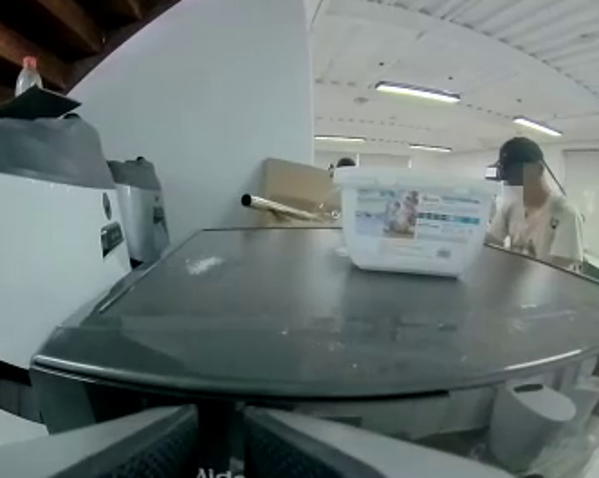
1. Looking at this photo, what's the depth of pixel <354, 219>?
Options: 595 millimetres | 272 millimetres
272 millimetres
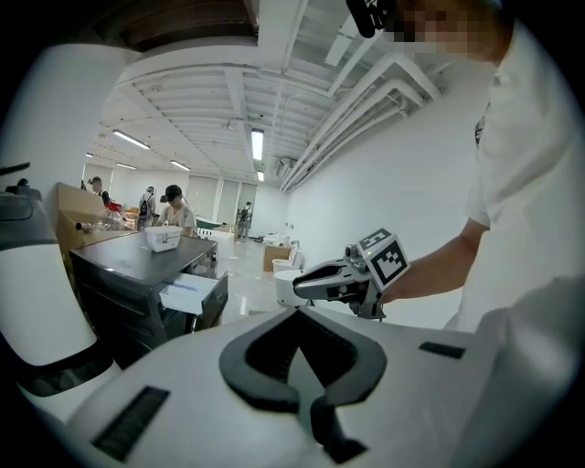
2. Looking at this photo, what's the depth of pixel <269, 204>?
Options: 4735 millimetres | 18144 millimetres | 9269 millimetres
4735 millimetres
